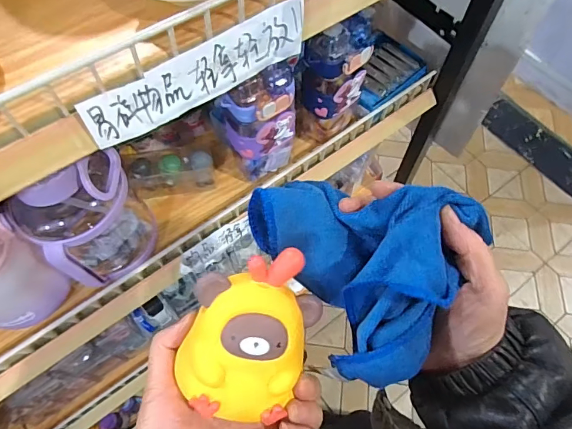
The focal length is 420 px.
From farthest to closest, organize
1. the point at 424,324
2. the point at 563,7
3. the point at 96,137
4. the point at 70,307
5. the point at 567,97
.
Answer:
the point at 567,97 → the point at 563,7 → the point at 70,307 → the point at 96,137 → the point at 424,324

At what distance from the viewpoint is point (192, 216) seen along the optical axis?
0.584 metres

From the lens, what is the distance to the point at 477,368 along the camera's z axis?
0.263 meters

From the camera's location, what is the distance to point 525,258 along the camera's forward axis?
1.415 metres

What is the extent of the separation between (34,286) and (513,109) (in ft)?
5.436

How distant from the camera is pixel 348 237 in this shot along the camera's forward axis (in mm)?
292

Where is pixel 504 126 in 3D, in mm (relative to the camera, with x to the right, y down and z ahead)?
(831, -335, 1609)

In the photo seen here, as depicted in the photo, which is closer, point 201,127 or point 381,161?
point 201,127

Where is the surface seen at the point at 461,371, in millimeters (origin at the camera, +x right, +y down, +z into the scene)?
(111, 99, 267)

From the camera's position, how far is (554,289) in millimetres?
1364

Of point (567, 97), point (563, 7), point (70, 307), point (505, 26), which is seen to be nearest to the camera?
point (70, 307)

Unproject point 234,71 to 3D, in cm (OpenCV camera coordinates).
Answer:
(-4.2, -11.7, 34.6)

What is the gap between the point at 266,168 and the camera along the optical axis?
0.579 m

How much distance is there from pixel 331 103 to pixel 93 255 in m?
0.363

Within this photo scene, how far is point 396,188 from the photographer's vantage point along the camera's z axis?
267mm

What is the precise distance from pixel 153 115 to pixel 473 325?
27.0cm

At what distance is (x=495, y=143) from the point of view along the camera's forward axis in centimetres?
159.4

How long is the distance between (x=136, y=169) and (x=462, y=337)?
43.9 cm

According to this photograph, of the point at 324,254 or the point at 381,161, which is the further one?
the point at 381,161

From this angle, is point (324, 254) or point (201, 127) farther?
point (201, 127)

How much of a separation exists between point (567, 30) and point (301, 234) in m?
1.668

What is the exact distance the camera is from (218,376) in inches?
10.26

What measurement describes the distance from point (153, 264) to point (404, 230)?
15.00 inches
